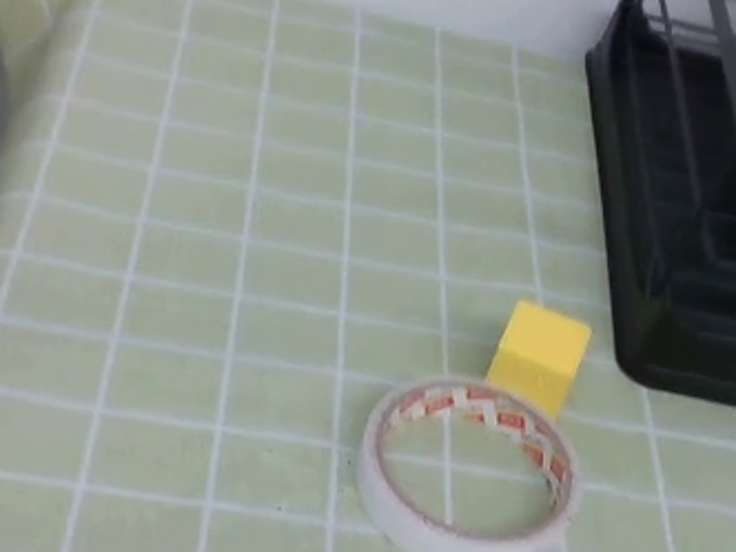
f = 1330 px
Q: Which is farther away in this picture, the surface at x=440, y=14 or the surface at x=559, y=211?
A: the surface at x=440, y=14
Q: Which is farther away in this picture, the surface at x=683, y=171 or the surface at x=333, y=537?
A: the surface at x=683, y=171
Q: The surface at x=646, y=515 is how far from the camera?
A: 567 millimeters
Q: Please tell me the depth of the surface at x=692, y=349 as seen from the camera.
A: 616 millimeters
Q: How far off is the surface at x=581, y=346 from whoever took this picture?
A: 583 millimeters
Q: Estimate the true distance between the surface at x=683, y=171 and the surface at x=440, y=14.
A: 198 millimeters
